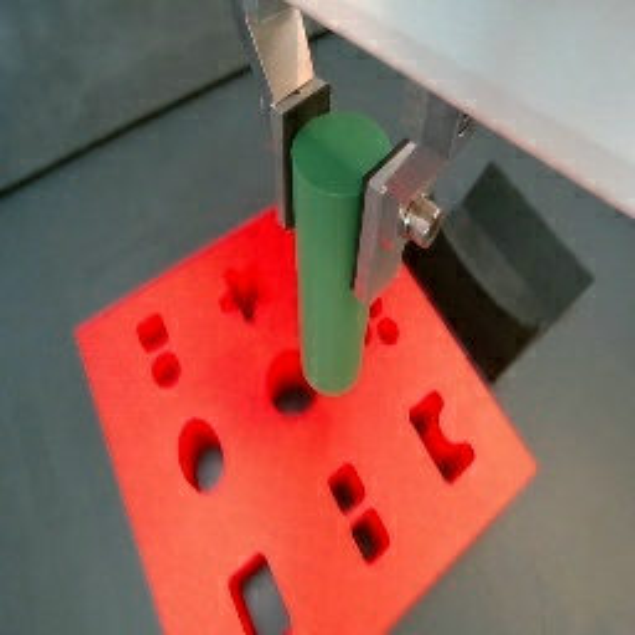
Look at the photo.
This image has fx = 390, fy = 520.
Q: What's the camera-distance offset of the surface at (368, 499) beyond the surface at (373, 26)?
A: 160mm.
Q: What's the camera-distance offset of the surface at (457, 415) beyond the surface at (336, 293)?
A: 114mm.
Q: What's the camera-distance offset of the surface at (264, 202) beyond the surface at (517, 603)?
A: 118mm.
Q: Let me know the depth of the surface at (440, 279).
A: 325mm.
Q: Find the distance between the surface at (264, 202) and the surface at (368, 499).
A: 236mm.
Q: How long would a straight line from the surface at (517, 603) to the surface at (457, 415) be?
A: 107mm.
